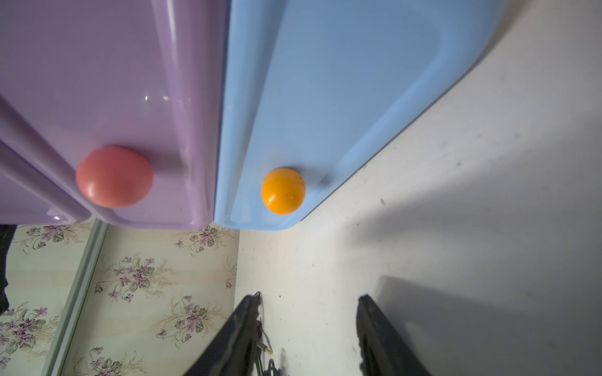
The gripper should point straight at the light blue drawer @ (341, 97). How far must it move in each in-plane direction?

Slide 12 mm to the right and 81 mm up.

